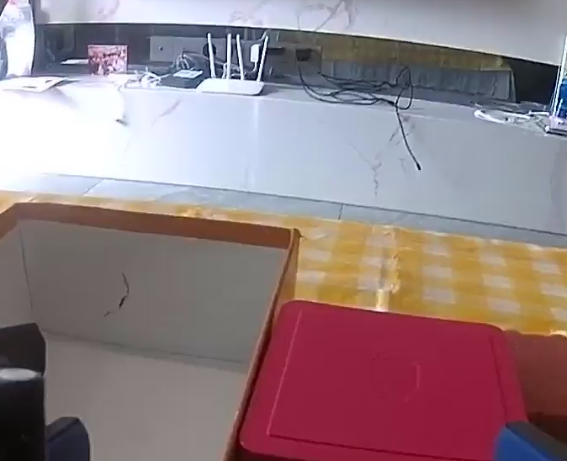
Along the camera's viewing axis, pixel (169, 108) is 5.8ft out.
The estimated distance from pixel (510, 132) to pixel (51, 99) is 4.4ft.
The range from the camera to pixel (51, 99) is 6.0ft.
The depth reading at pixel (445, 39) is 5.8ft.
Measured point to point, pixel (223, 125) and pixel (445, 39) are 2.3ft apart.
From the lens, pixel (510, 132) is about 5.3ft away.
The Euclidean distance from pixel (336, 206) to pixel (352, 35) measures 1.7ft.
